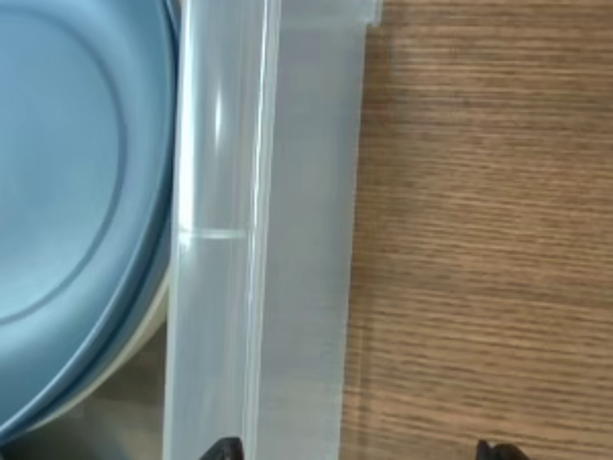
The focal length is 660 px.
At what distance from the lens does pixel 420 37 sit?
21.9cm

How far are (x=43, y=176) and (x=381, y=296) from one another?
0.126 metres

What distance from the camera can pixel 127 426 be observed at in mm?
267

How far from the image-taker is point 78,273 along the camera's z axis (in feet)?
0.769

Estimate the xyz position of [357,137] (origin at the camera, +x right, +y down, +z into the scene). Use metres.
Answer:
(0.018, -0.032, 0.227)

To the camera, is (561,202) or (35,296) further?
(35,296)

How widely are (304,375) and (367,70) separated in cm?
10.5

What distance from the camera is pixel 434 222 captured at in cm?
22.0

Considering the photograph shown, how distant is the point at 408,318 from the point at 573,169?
0.241 feet

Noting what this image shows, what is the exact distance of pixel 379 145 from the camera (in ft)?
0.740

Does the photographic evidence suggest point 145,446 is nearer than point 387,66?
No

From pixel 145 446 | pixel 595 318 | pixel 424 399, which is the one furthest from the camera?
pixel 145 446

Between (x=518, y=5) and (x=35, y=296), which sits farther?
(x=35, y=296)

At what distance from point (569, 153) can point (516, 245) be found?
0.034m

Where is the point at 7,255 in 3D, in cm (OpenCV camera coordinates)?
(-10.5, 0.9, 24.8)

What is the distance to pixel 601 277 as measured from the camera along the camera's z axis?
0.200 metres

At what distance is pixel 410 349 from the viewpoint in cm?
22.4

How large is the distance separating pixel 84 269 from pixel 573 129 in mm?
168

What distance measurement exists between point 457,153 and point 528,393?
0.083 metres

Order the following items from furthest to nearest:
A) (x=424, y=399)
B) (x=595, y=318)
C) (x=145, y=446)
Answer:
(x=145, y=446) > (x=424, y=399) > (x=595, y=318)

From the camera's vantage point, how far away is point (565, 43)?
20.2cm

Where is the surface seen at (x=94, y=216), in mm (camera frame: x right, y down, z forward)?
(-71, -5, 234)

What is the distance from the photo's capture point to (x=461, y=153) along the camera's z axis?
0.707 ft
